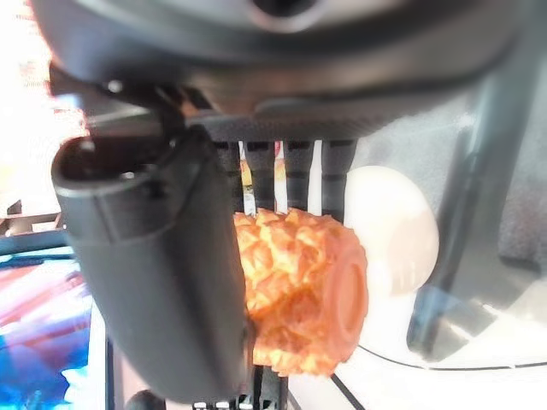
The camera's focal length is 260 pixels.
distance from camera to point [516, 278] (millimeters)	259
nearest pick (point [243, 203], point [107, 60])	point [107, 60]
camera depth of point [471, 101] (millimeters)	263
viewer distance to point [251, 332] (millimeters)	121
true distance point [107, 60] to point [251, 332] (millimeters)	114
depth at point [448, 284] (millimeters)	310
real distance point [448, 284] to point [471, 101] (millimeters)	206
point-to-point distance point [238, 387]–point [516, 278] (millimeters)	312
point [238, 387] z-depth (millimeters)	84
